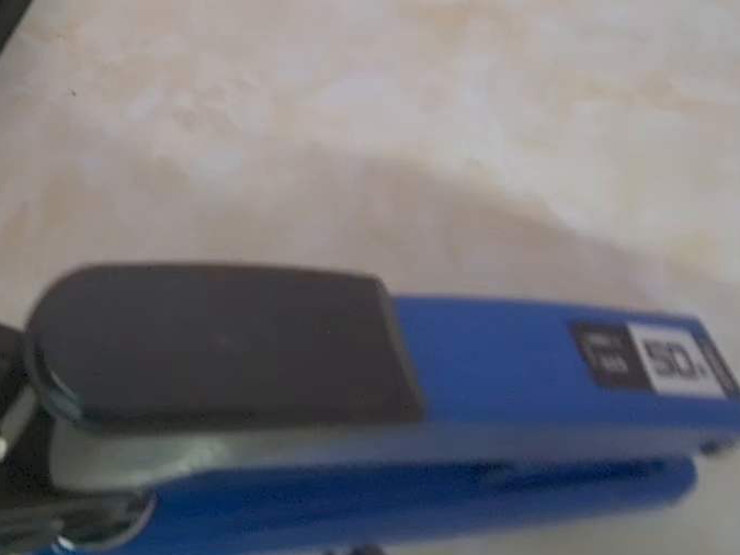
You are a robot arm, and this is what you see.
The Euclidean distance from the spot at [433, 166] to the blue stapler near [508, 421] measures 4.2 in.
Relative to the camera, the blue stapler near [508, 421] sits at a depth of 5.6 in.
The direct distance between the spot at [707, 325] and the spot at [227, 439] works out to 5.8 in.
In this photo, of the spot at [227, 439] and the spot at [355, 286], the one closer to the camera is the spot at [227, 439].
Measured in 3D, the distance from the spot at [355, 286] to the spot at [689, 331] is 3.2 in.
